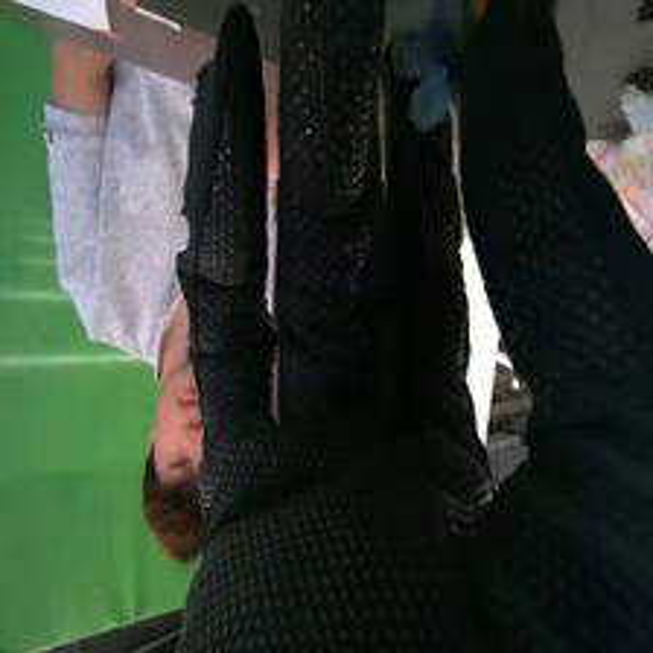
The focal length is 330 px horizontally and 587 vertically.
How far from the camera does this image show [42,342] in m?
0.879

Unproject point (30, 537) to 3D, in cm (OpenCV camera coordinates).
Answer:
(-83.8, 33.8, 91.6)

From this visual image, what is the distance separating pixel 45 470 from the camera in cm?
91.5

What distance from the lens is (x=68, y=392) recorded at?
919 millimetres

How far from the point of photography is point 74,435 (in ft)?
3.077

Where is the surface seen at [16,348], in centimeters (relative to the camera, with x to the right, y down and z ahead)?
(-82.0, 3.7, 85.5)

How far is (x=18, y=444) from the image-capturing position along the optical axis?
0.879 meters

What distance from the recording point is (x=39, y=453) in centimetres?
90.4

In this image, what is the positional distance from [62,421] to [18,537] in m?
0.206

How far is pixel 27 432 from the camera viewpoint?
2.909 ft

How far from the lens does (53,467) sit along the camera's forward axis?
0.925 metres
